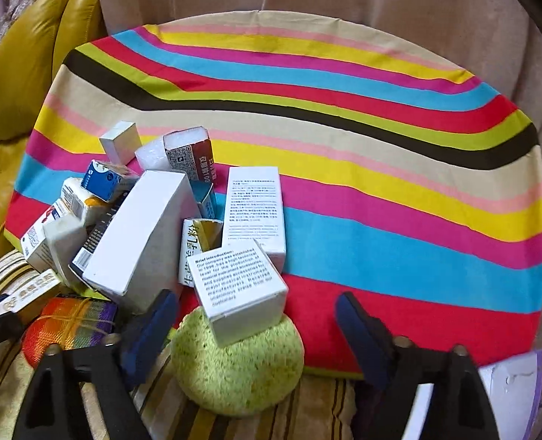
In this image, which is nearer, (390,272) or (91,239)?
(91,239)

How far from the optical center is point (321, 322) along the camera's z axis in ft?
0.477

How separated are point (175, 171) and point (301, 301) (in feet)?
0.472

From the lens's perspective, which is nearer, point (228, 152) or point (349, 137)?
point (228, 152)

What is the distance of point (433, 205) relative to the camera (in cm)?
22.2

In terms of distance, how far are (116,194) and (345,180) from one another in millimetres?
215

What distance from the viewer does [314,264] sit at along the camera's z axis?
173 mm

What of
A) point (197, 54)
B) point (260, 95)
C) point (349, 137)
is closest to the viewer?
point (349, 137)

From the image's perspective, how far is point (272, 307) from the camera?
106 mm

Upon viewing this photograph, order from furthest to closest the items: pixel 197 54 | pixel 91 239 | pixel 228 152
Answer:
pixel 197 54
pixel 228 152
pixel 91 239

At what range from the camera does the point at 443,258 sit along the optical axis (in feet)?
0.590

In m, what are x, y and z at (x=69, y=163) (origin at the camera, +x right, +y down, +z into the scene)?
(-0.306, -0.092, 0.247)

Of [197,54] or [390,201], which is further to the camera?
[197,54]

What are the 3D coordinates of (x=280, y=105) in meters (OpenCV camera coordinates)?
(0.017, -0.183, 0.337)

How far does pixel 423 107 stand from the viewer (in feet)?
1.139

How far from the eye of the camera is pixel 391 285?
0.163 m

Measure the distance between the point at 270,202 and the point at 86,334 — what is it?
14.4cm

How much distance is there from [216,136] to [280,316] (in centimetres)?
23.3

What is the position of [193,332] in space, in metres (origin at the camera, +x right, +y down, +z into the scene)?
(-0.044, 0.065, 0.117)

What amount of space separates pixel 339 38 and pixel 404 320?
540 mm

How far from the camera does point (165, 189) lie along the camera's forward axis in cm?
12.7

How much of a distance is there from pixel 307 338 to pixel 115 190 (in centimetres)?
17.4

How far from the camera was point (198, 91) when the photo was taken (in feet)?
1.236
